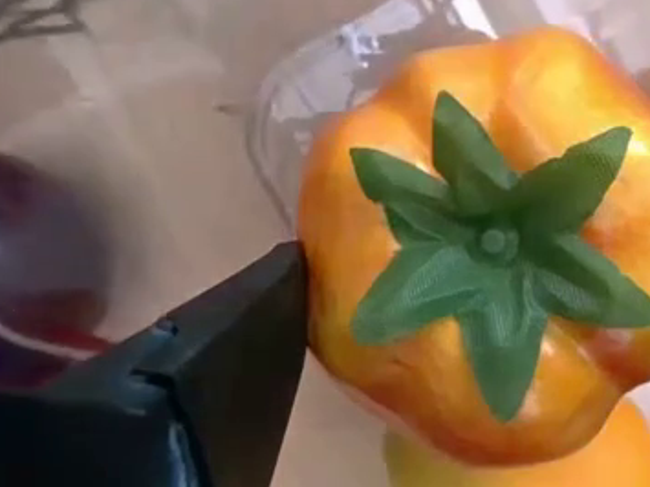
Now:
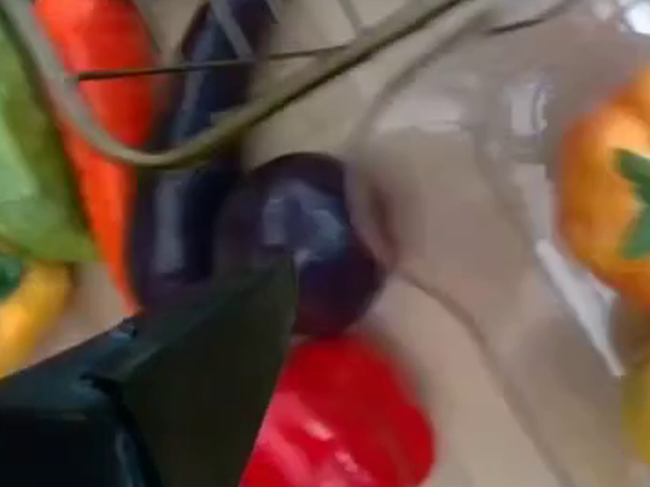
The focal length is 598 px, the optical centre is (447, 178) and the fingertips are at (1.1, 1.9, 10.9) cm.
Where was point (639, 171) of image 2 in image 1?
[398, 183]
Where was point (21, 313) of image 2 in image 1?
out of view
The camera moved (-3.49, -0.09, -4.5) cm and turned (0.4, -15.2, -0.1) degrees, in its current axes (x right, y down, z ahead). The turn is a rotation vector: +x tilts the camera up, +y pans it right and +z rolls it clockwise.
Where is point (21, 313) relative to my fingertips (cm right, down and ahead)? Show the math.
In image 1: out of view, so can't triangulate
Depth ≈ 24.4 cm
Right of the camera ≈ -17.7 cm
Down from the camera ≈ 5.6 cm
Offset = (right, down, depth) − fingertips = (-17.7, 5.6, 24.4) − (1.1, 1.9, 10.9) = (-18.8, 3.7, 13.5) cm
Between the fingers? no
